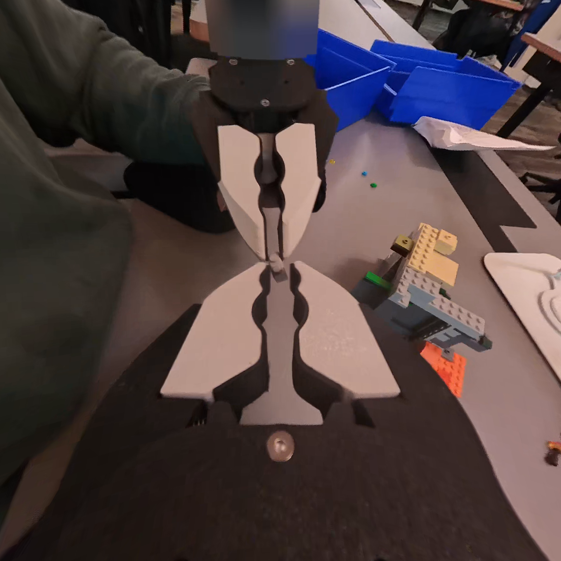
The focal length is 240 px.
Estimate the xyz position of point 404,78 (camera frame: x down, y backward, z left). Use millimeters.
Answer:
(-551, -642, -338)

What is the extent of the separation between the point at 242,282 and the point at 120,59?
33.6cm

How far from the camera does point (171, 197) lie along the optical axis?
1.011 feet

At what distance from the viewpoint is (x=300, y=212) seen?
0.469ft

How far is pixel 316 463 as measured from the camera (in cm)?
4.7

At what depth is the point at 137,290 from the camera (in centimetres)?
25.6

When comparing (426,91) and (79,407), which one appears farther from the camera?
(426,91)

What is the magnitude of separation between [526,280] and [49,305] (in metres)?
0.57

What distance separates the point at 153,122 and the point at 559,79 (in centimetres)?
233.2

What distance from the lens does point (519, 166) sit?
218.0cm

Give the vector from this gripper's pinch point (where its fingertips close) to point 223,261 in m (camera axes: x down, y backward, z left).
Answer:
(-0.015, -0.148, 0.071)

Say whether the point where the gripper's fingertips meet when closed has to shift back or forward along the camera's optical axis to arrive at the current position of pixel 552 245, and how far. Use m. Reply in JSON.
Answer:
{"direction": "forward", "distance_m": 0.274}

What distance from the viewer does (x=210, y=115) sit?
155 millimetres

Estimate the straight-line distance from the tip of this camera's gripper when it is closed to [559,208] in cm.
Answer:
253.8

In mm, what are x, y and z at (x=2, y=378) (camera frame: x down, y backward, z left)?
(60, -143, 169)

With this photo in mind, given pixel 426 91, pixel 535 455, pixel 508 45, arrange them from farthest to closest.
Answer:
pixel 508 45 > pixel 426 91 > pixel 535 455

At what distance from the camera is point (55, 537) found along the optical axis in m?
0.04

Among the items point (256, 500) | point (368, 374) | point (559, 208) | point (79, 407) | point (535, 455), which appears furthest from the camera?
point (559, 208)

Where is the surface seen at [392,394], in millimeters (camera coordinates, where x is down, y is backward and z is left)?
(31, -63, -30)

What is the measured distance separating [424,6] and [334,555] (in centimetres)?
438.3

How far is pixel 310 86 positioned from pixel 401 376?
0.18 metres

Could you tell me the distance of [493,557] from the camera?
37mm

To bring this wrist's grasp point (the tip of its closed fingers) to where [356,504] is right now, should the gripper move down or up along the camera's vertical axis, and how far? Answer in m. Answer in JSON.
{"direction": "down", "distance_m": 0.048}

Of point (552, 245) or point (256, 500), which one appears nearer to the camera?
point (256, 500)

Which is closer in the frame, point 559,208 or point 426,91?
point 426,91

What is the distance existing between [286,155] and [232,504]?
0.531 ft

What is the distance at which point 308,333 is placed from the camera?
0.08 metres
